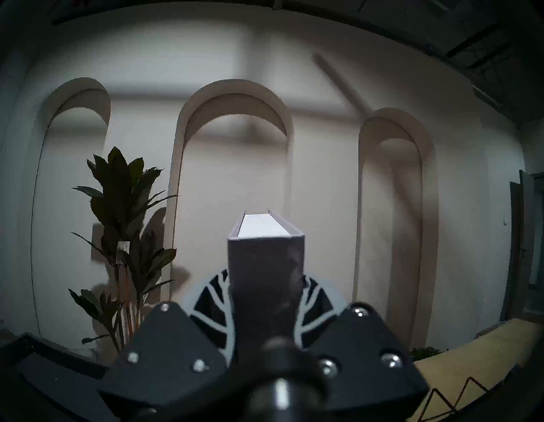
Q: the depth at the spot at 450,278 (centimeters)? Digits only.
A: 152.8
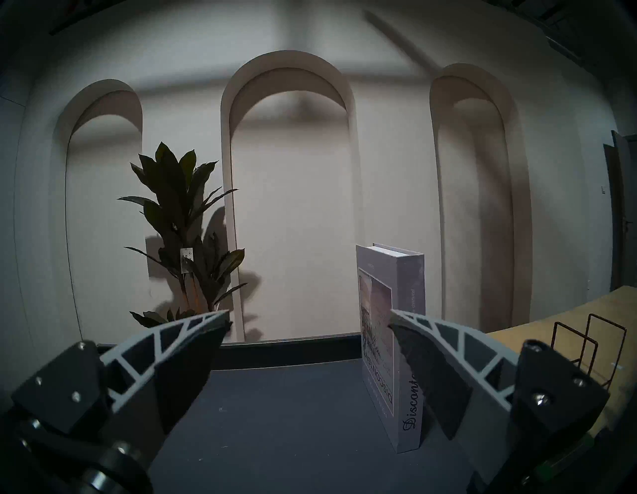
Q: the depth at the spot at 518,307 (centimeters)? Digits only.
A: 165.5
